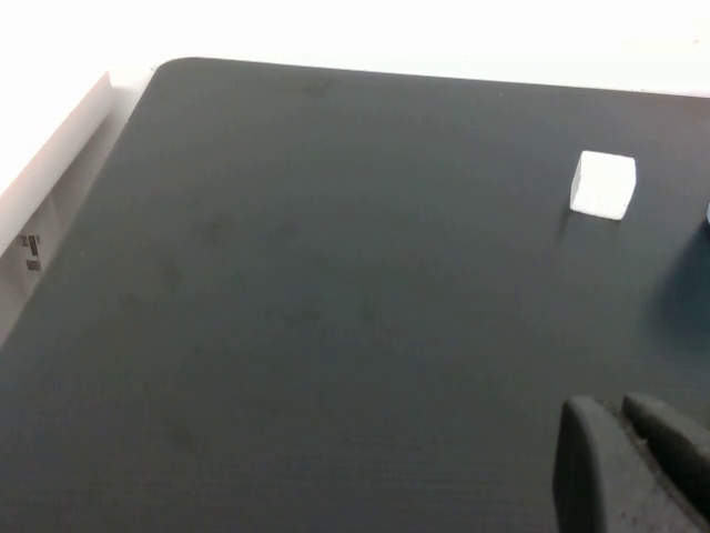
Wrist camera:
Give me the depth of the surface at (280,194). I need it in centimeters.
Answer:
approximately 44.4 cm
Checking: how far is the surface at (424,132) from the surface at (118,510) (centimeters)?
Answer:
approximately 36.5 cm
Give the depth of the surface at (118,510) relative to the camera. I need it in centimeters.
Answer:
approximately 26.1 cm
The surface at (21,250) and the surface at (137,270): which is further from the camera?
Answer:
the surface at (21,250)
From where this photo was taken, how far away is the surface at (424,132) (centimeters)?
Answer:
approximately 52.9 cm
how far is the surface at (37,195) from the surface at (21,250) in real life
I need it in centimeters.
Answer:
approximately 6.1 cm
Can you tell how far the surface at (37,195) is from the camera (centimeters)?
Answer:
approximately 45.2 cm
